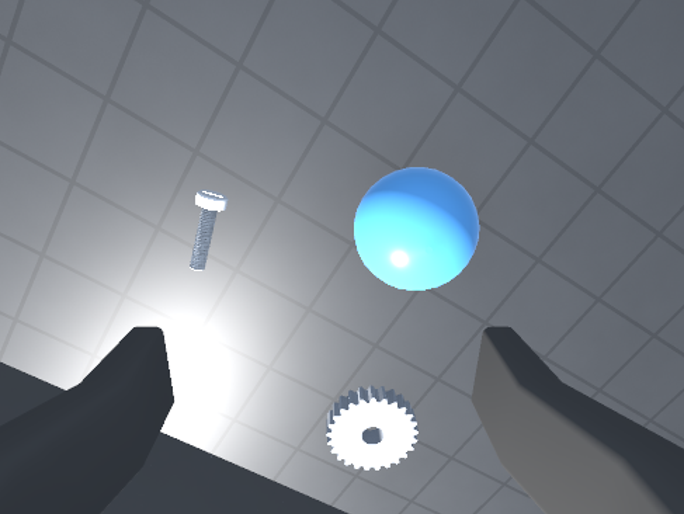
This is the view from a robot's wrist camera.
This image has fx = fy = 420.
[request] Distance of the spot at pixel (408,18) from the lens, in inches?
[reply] Looks like 7.5 in.
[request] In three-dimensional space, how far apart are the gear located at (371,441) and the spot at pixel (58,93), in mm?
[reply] I get 255 mm.
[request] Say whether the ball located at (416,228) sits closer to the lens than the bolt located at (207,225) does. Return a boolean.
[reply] true
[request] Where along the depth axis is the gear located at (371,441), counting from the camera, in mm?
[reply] The gear located at (371,441) sits about 265 mm away.
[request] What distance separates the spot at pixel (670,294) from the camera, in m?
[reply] 0.246 m or so.
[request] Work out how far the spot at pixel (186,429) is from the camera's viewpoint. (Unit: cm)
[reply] Roughly 26.9 cm from the viewpoint.
